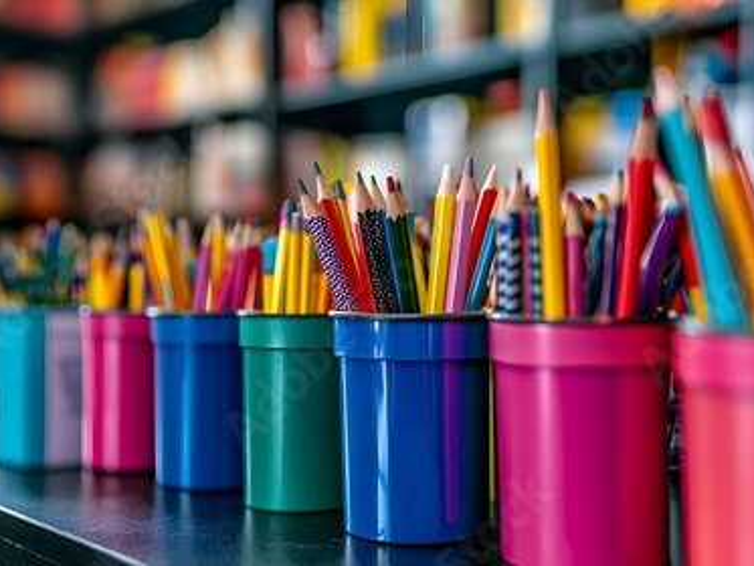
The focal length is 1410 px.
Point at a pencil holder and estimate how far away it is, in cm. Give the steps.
Location: (413, 425)
Edges: (409, 316), (419, 542)
Apparent size = sqrt((419 - 409)^2 + (542 - 316)^2) = 226 px
Physical size ≈ 10.0 cm
Distance from the camera = focal length * physical size / apparent size = 1410 * 10.0 / 226 = 62.4 cm
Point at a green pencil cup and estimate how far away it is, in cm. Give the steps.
Location: (290, 413)
Edges: (284, 316), (296, 512)
Apparent size = sqrt((296 - 284)^2 + (512 - 316)^2) = 196 px
Physical size ≈ 9.6 cm
Distance from the camera = focal length * physical size / apparent size = 1410 * 9.6 / 196 = 69.1 cm
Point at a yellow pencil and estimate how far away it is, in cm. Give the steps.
Location: (550, 209)
Edges: (544, 89), (554, 318)
Apparent size = sqrt((554 - 544)^2 + (318 - 89)^2) = 229 px
Physical size ≈ 9.3 cm
Distance from the camera = focal length * physical size / apparent size = 1410 * 9.3 / 229 = 57.3 cm
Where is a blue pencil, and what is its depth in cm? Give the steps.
Location: (698, 207)
Edges: (660, 69), (732, 326)
Apparent size = sqrt((732 - 660)^2 + (326 - 69)^2) = 267 px
Physical size ≈ 9.7 cm
Distance from the camera = focal length * physical size / apparent size = 1410 * 9.7 / 267 = 51.2 cm
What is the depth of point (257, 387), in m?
0.70
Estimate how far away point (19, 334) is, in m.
0.86
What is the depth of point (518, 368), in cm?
58.7
